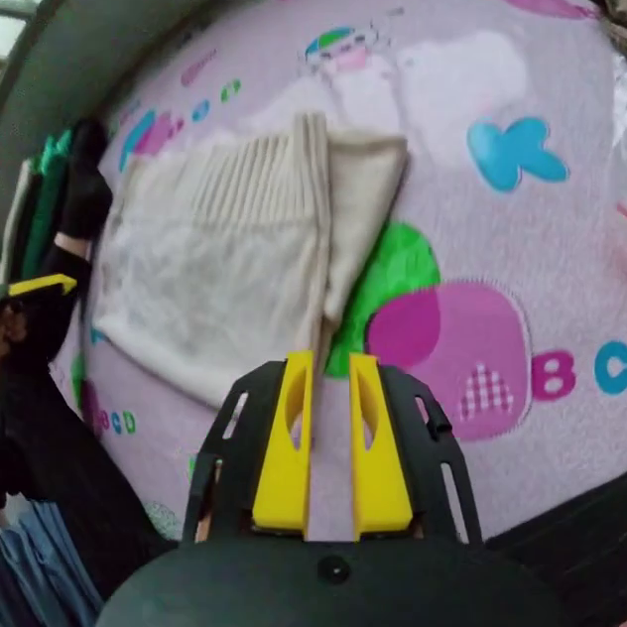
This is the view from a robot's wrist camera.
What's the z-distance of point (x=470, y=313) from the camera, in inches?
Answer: 7 in
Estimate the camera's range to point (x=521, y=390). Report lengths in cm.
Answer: 15 cm
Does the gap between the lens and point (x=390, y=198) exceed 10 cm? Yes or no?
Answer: Yes
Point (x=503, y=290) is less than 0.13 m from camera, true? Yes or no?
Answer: No
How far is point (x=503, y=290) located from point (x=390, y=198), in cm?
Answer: 11 cm
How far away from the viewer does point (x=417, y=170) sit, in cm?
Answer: 20 cm
